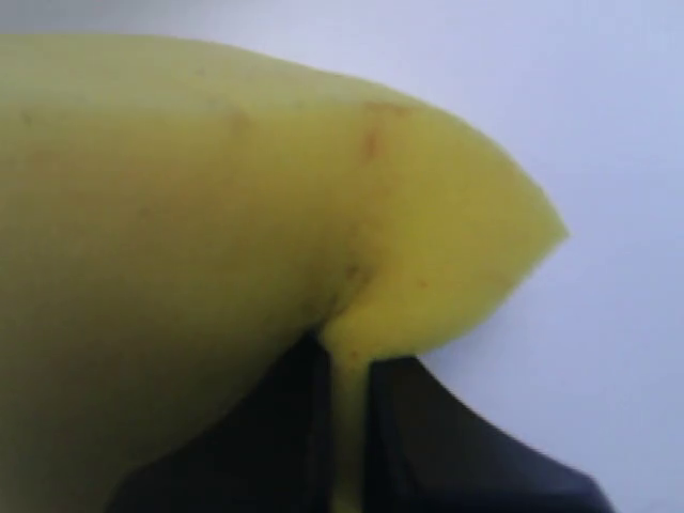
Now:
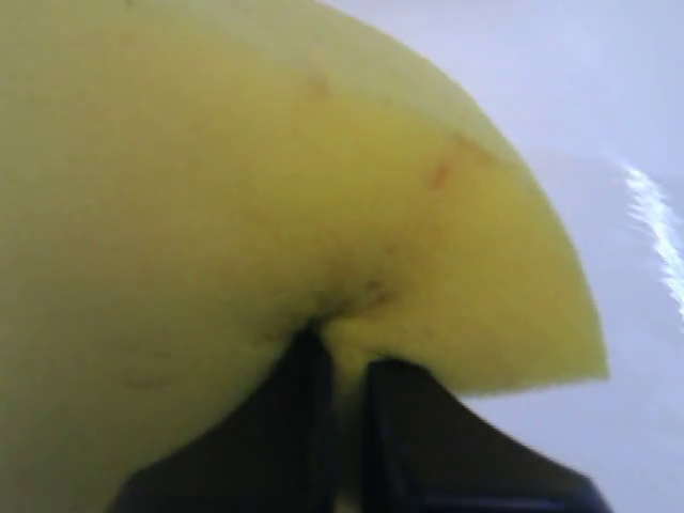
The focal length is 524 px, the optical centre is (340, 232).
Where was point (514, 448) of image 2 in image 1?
on the gripper
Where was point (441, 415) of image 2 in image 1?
on the gripper
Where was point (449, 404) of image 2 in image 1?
on the gripper
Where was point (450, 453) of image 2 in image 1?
on the gripper
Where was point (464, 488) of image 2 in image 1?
on the gripper
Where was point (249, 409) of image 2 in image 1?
on the gripper
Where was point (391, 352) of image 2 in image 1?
on the gripper
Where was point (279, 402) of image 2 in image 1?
on the gripper
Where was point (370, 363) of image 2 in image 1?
on the gripper
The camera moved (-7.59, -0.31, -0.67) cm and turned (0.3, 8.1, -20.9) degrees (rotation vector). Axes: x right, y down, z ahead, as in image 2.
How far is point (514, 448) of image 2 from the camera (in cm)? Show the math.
Same point in image 1: it moves with the camera, so can't triangulate
Depth: about 6.5 cm
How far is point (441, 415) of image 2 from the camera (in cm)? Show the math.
Same point in image 1: it moves with the camera, so can't triangulate
Depth: about 7.4 cm
